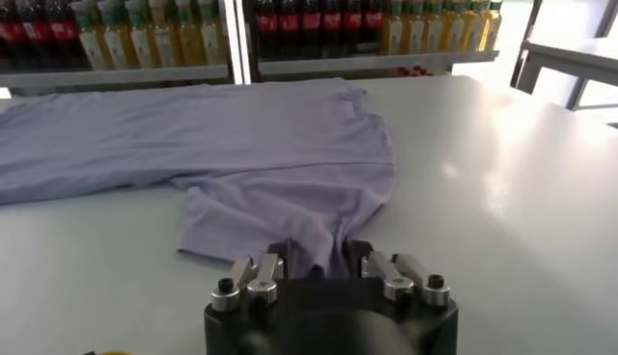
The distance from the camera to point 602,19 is 1775 millimetres.
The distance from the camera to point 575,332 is 181 millimetres.
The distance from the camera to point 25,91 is 1210 millimetres.
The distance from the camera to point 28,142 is 403 millimetres.
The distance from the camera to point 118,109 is 498 millimetres.
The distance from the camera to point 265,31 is 1039 millimetres.
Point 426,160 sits 353 millimetres from the camera.
